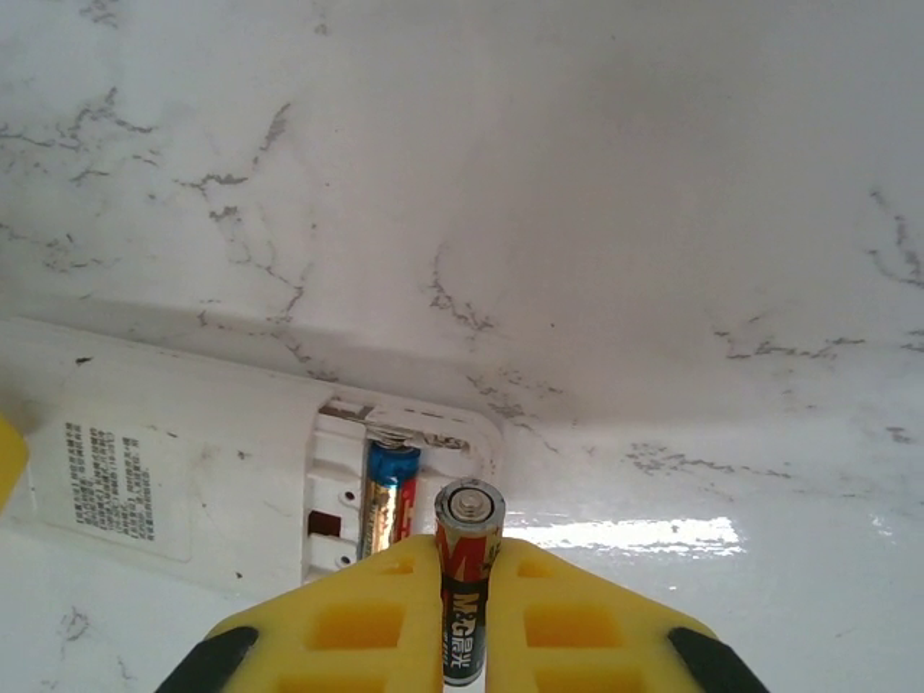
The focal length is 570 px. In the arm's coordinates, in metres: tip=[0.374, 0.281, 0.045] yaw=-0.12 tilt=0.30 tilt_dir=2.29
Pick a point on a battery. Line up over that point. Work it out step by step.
Battery: at (393, 465)
Spot straight below the gripper: (497, 487)
Gap right in the picture ≈ -0.018 m
Gap up in the picture ≈ 0.009 m
Picture right, in the arm's axes = (cos(yaw), sin(yaw)) = (cos(-0.12), sin(-0.12)) = (0.993, -0.120)
Picture up, in the arm's axes = (-sin(yaw), cos(yaw)) = (0.120, 0.993)
Move = gap right * picture right + gap up * picture up = -0.018 * (0.993, -0.120) + 0.009 * (0.120, 0.993) = (-0.017, 0.011) m
Target = tip + move = (0.374, 0.281) + (-0.017, 0.011) = (0.357, 0.292) m
Distance to move = sqrt((-0.017)^2 + 0.011^2) = 0.02025 m
Lined up before moving (within 0.02 m)? 0.02025 >= 0.02, so no
